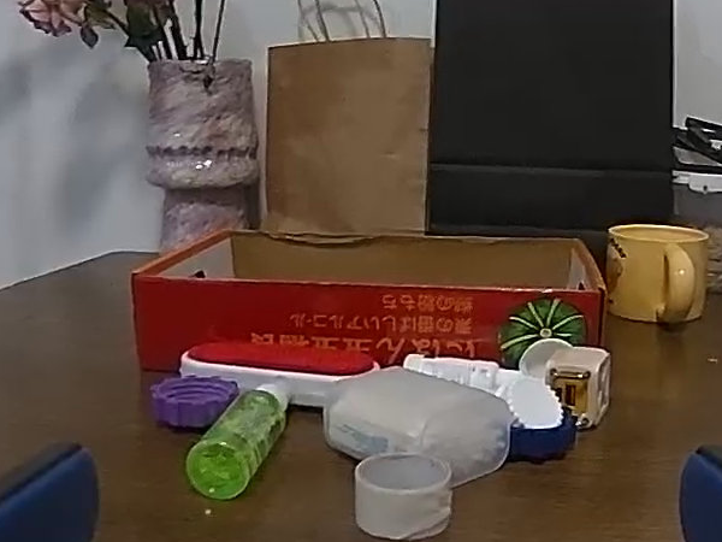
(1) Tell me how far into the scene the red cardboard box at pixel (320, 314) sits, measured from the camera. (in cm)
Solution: 59.5 cm
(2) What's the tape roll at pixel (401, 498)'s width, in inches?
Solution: 1.7 in
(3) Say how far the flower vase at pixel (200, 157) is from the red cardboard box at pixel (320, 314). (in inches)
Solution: 17.8 in
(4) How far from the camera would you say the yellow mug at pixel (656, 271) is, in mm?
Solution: 766 mm
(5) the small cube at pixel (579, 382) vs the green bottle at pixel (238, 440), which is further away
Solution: The small cube
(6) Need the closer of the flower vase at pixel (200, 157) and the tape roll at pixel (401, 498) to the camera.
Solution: The tape roll
